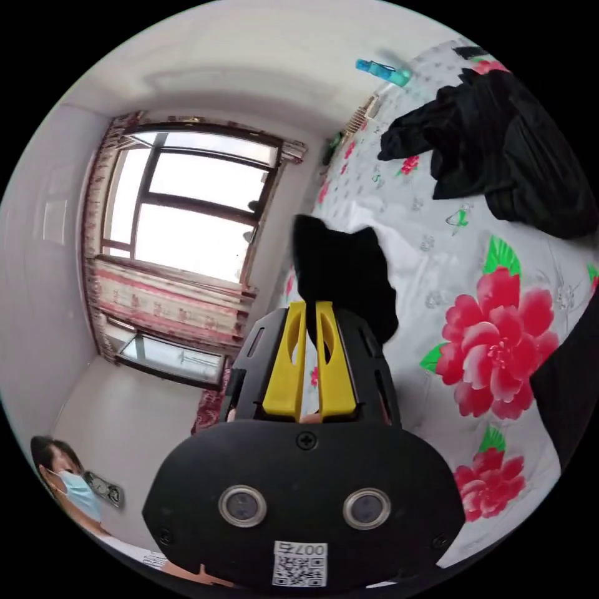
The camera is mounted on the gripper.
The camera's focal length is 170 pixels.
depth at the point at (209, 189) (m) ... 1.66
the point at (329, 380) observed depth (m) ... 0.07
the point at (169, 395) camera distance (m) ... 1.64
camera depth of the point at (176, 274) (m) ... 1.57
